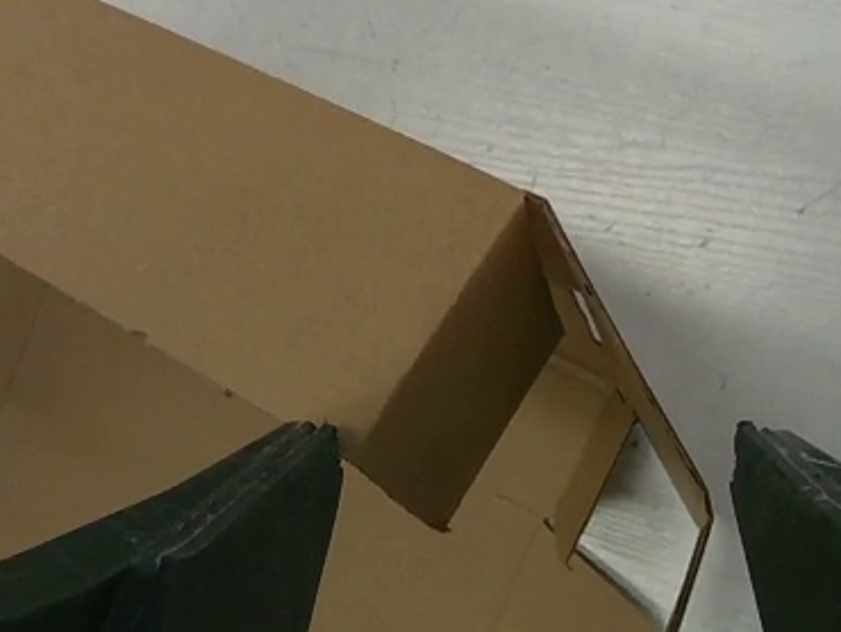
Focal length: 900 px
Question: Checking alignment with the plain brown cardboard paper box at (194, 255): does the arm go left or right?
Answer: left

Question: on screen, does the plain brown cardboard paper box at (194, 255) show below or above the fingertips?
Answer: above

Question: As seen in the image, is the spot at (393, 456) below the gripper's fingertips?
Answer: yes

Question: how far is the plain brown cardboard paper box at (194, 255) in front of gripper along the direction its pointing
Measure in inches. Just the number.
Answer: 1.1

